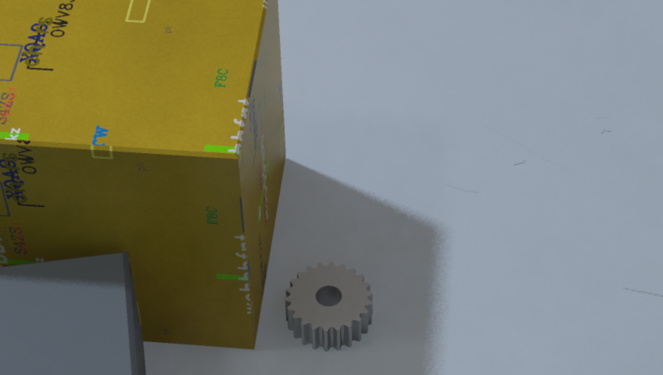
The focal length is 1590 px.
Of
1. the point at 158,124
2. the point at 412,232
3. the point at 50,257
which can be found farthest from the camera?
the point at 412,232

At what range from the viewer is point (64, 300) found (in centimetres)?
37.6

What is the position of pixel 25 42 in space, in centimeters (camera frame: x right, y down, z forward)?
(-7.4, -3.5, 38.4)

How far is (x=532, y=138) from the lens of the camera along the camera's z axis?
1.519 feet

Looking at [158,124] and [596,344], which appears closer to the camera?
[158,124]

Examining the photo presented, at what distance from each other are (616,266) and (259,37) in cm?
12.0

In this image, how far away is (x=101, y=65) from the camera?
1.243 ft

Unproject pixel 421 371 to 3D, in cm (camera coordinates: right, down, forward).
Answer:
(2.3, 4.7, 40.9)

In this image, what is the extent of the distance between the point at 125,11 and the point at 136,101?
32 mm

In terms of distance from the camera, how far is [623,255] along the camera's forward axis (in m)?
0.43

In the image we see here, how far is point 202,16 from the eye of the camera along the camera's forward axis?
0.39 metres

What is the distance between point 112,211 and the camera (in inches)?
14.84

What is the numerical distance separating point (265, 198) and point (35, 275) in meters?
0.07

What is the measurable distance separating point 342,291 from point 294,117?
74 millimetres

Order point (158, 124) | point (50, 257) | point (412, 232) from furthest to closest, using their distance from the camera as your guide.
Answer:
point (412, 232) > point (50, 257) > point (158, 124)

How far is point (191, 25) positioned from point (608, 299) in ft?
0.44

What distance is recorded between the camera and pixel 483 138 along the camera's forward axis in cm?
46.3

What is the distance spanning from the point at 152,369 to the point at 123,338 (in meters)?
0.04

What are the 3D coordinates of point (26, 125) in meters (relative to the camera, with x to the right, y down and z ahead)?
(-0.070, -0.014, 0.366)

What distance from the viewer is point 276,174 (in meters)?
0.44

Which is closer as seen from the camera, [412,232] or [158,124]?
[158,124]

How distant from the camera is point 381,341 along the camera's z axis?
0.41m
